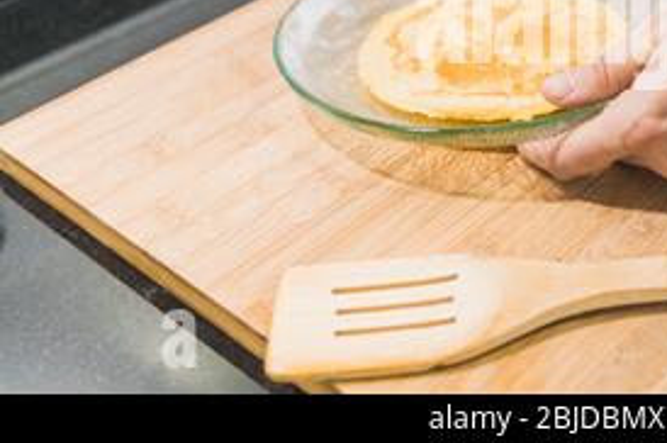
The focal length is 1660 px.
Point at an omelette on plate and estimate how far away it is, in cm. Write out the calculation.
Position in the image: (483, 49)
Endpoints: (359, 74), (621, 23)
Size in the image = sqrt((621 - 359)^2 + (74 - 23)^2) = 267 px
Physical size: about 13.2 cm
Depth = focal length * physical size / size in the image = 1660 * 13.2 / 267 = 82.1 cm
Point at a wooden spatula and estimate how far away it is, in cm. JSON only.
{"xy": [558, 290], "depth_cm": 68.0}
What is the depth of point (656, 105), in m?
0.730
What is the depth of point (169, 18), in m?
0.891
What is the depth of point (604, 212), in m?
0.742
